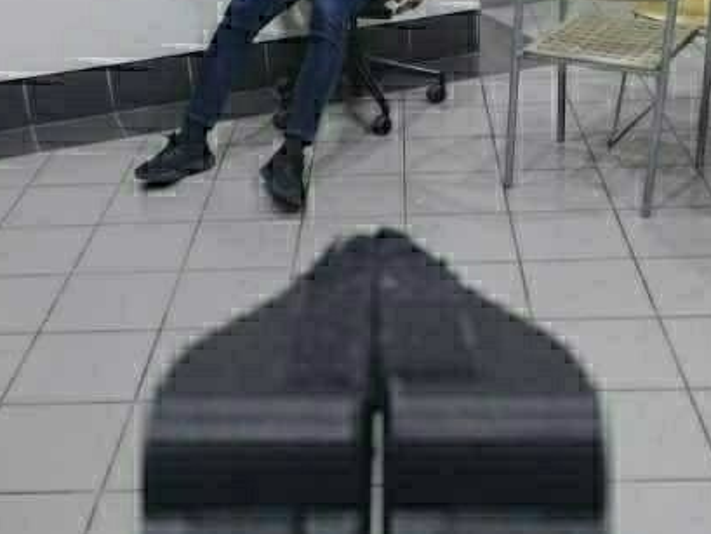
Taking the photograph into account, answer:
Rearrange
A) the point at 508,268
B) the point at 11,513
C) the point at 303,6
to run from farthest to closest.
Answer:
the point at 303,6 > the point at 508,268 > the point at 11,513

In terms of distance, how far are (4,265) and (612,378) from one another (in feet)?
4.863

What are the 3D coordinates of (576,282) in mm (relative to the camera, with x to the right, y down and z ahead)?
(491, 35, 2479)

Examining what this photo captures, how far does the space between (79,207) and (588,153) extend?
4.572ft

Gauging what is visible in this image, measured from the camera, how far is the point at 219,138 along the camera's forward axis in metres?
3.353

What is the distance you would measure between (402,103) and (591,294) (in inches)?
50.32

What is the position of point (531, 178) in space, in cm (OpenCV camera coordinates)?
(46.8, -23.7, 296.5)

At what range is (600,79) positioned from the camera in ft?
11.868

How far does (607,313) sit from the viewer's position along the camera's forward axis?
93.00 inches

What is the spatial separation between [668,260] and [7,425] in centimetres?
146.0

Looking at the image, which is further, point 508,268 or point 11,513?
point 508,268

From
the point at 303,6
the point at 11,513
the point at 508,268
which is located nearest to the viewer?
the point at 11,513

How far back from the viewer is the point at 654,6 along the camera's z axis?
10.029ft

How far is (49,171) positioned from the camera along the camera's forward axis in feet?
10.577

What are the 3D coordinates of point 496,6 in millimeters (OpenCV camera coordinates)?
(561, -1042, 4398)

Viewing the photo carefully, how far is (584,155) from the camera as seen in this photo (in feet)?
10.121

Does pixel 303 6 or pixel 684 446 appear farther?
pixel 303 6

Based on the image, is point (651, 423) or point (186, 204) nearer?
point (651, 423)

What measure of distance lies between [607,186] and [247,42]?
1072 millimetres

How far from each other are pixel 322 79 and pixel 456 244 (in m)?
0.641

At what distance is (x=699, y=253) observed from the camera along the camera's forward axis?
2567 millimetres

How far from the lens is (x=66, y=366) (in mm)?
2348

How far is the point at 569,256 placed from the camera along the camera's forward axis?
2.583 metres
